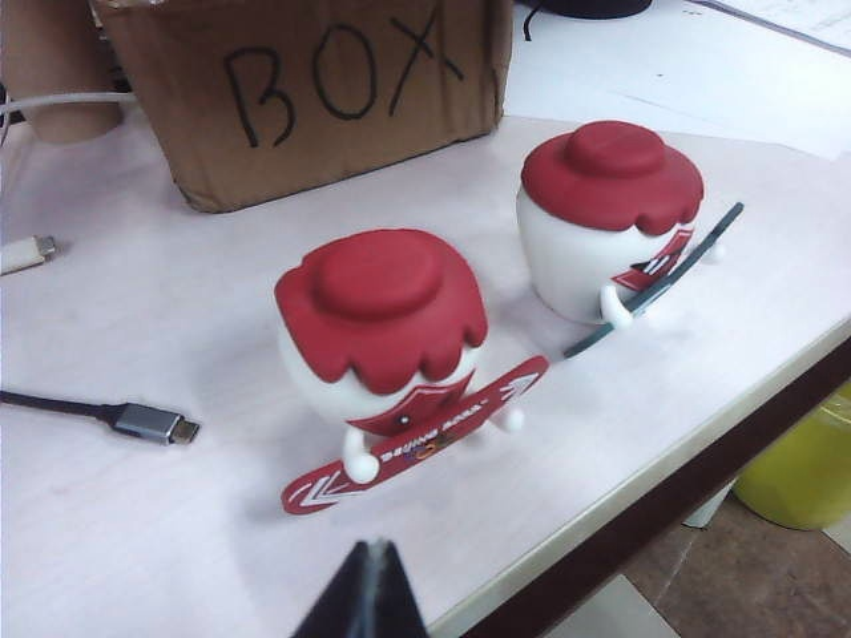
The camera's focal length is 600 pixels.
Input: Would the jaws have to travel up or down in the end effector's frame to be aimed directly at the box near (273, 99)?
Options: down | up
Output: up
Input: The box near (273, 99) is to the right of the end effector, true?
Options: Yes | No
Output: No
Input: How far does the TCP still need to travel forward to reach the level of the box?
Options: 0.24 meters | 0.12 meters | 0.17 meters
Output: 0.24 meters
